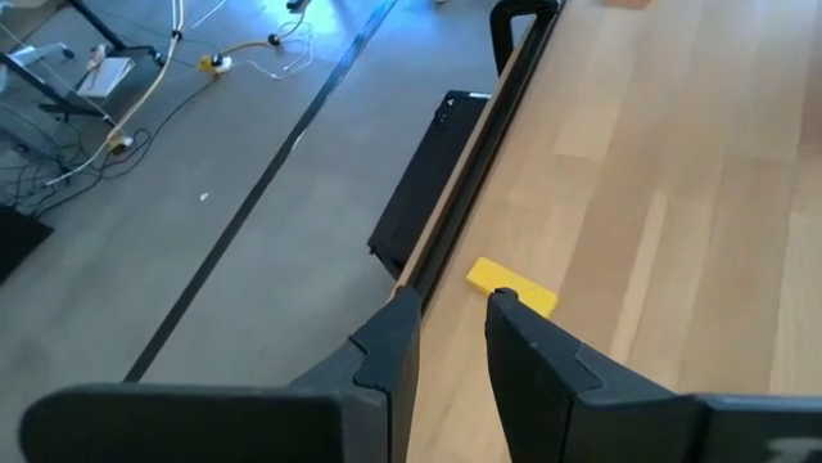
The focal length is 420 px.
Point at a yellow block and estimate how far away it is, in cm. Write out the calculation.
Location: (489, 275)
Edge pixels: (472, 269), (551, 309)
Apparent size = sqrt((551 - 472)^2 + (309 - 269)^2) = 89 px
Real size: about 7.2 cm
Distance from the camera = focal length * real size / apparent size = 420 * 7.2 / 89 = 34.0 cm
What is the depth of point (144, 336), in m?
1.481
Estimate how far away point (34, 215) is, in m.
2.051
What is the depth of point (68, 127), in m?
2.468
